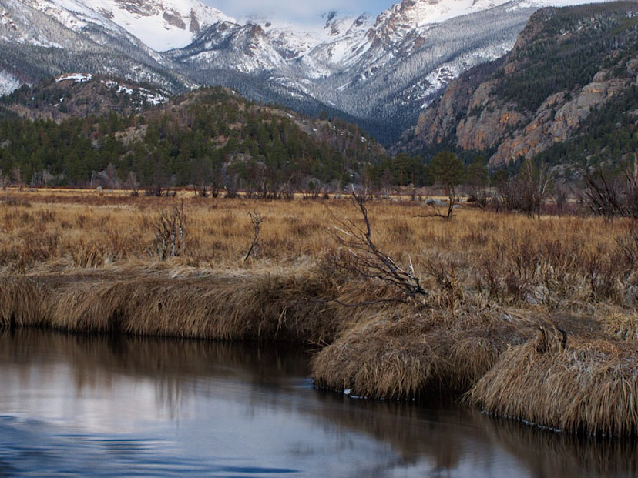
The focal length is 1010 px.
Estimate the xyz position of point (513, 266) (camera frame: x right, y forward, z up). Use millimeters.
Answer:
(3611, 18558, -520)

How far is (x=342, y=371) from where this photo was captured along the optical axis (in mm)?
14598

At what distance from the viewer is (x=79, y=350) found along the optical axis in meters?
17.8

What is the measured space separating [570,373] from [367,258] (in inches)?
250

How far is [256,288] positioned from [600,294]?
6.20m

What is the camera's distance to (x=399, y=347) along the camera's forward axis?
1444 centimetres

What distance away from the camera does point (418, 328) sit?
14.8 m

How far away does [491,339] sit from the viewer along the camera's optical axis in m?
14.3

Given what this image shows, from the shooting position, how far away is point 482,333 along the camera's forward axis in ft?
47.2

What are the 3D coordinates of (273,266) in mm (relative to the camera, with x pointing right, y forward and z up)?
(-890, 20533, -575)

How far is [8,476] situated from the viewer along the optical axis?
31.5ft

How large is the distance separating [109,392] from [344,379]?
332 centimetres

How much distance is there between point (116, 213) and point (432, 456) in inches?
1274

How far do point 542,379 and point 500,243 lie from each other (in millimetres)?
12647

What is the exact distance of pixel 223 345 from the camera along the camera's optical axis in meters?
18.7

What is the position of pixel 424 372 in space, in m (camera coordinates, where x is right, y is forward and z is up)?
(1.49, 14.05, -1.87)

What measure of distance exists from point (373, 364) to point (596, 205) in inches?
984

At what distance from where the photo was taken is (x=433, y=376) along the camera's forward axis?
46.4 feet

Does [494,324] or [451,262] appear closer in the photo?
[494,324]

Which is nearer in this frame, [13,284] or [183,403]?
[183,403]
